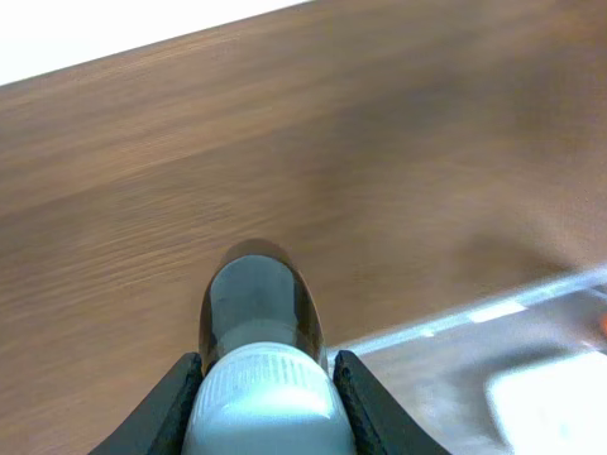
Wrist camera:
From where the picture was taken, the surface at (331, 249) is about 0.382 m away.
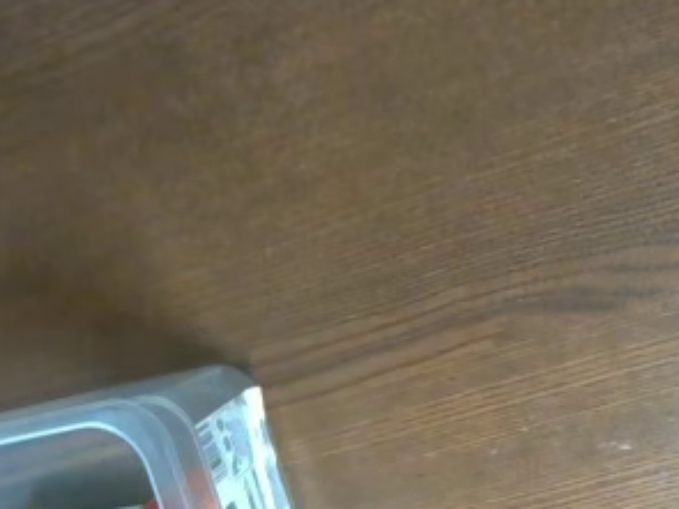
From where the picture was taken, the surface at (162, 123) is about 0.345 m away.
